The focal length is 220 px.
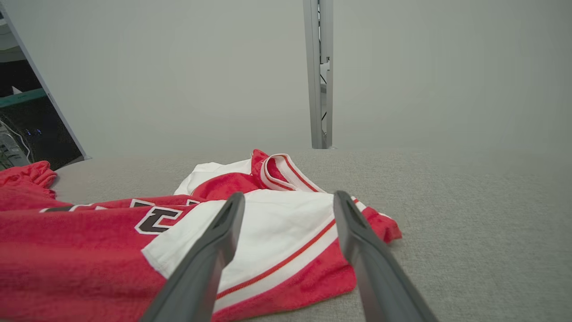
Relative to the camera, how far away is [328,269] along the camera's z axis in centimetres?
16.9

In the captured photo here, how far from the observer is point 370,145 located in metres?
0.664

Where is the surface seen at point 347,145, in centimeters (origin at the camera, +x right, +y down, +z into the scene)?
(19.4, -4.4, 68.4)

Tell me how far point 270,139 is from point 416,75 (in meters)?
0.436

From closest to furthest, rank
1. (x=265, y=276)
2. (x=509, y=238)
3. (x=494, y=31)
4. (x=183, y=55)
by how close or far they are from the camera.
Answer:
(x=265, y=276) → (x=509, y=238) → (x=494, y=31) → (x=183, y=55)

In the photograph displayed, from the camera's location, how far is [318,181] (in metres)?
0.307

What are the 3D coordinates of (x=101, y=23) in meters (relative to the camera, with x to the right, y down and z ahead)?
(-0.536, -0.398, 0.619)

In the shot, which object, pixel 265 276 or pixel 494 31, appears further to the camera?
pixel 494 31

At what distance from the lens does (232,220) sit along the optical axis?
0.086 metres

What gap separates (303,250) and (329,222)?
3.3cm

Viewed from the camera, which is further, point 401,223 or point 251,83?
point 251,83

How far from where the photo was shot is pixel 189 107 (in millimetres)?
696

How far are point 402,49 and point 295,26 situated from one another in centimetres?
27.1

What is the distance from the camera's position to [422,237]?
20.8 cm

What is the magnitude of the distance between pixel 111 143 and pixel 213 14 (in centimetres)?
62.3

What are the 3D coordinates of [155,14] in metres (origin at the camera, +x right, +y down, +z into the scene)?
(-0.352, -0.395, 0.586)

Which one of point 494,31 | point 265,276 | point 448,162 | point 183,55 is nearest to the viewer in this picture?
point 265,276

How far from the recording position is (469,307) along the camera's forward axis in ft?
0.495

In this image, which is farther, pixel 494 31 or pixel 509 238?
pixel 494 31

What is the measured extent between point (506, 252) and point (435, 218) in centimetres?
6.1

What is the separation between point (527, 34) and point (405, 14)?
0.880 feet

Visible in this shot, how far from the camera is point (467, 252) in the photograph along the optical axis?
190 millimetres

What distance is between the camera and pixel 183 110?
706 mm
